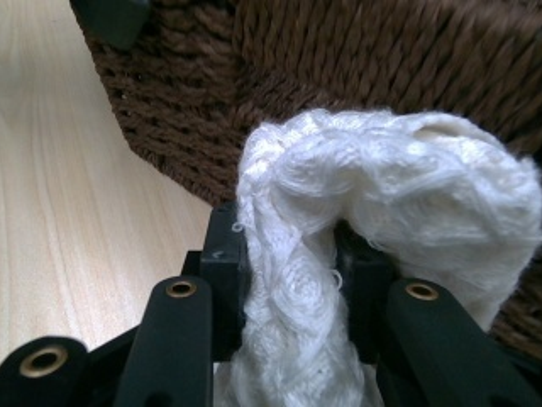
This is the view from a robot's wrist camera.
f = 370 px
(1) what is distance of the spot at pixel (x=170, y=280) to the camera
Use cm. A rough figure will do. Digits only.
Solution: 7
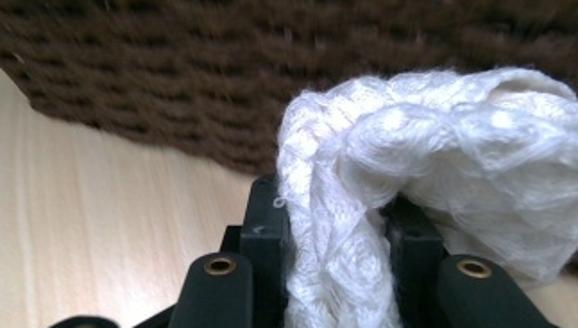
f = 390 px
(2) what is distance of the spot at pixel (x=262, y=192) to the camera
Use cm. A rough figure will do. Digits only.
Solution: 9
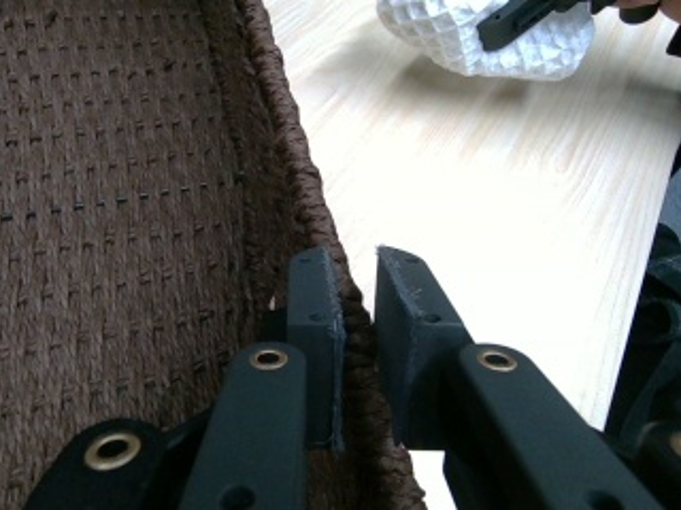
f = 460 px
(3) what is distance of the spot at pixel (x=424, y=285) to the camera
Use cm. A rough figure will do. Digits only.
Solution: 9
